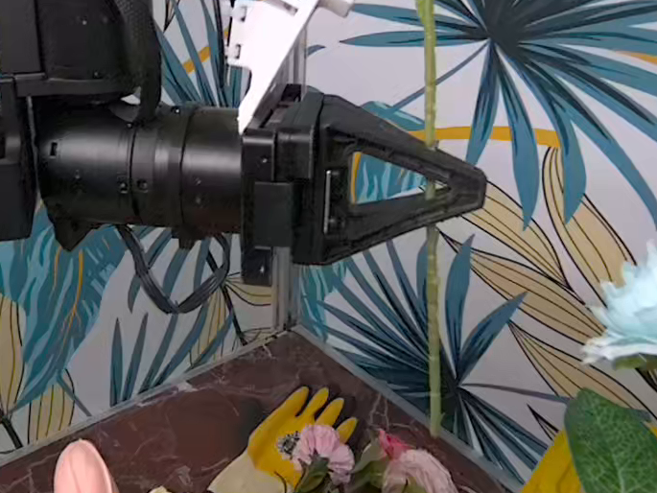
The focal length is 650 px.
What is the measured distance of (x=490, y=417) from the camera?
2.791 feet

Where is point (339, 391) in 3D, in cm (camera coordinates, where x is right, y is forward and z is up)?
(0.5, 91.6, -18.2)

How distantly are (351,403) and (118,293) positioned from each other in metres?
0.344

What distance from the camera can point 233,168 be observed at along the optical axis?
282 mm

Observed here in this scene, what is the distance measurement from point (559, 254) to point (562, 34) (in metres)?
0.212

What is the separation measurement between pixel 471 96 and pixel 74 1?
0.566 m

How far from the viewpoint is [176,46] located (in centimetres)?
79.6

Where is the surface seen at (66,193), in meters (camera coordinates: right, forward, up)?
(-0.126, 0.291, 0.024)

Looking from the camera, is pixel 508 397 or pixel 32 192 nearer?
pixel 32 192

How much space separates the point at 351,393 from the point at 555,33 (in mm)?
493

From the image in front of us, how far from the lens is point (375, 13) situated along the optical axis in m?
0.813

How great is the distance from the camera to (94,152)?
285 millimetres

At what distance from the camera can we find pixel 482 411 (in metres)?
0.858

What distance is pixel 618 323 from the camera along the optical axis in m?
0.245

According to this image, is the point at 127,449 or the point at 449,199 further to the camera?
the point at 127,449

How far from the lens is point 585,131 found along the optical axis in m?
0.676

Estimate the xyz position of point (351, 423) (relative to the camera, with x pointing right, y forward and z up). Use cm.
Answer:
(2.0, 83.6, -20.1)

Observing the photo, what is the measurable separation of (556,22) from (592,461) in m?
0.506

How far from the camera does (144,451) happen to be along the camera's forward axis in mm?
795

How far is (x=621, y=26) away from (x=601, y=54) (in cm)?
2.8
